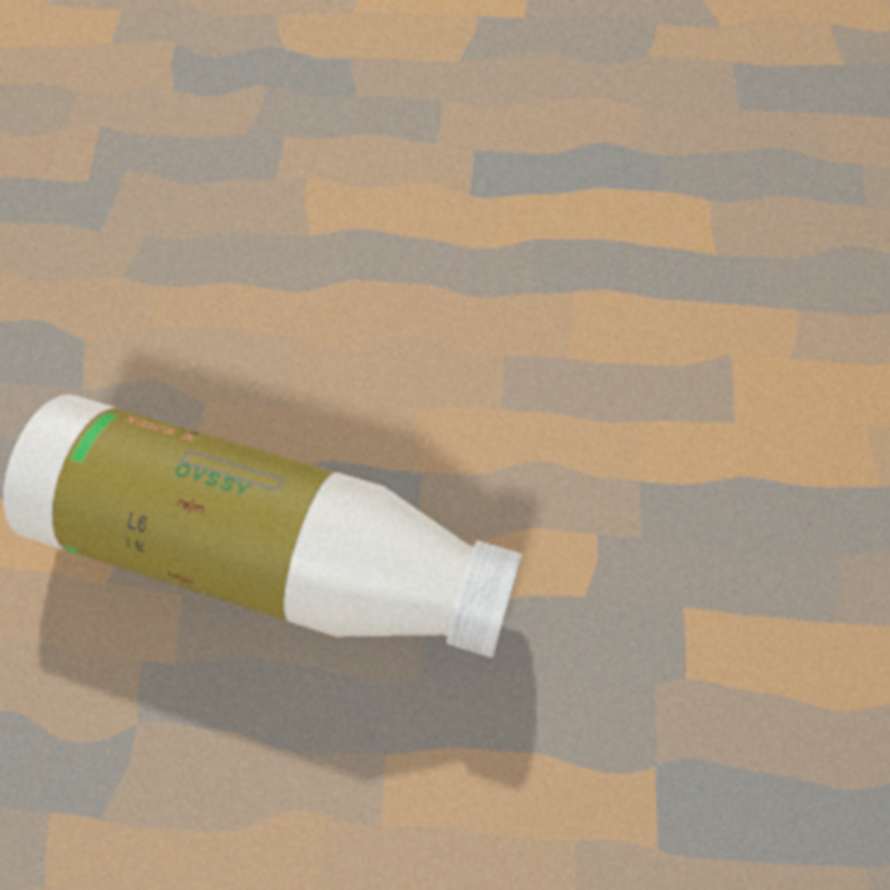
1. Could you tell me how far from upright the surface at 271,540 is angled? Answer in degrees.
72
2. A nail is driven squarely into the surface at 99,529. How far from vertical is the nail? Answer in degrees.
49
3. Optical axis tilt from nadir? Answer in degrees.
23
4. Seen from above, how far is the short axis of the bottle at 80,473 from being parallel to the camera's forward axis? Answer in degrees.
17
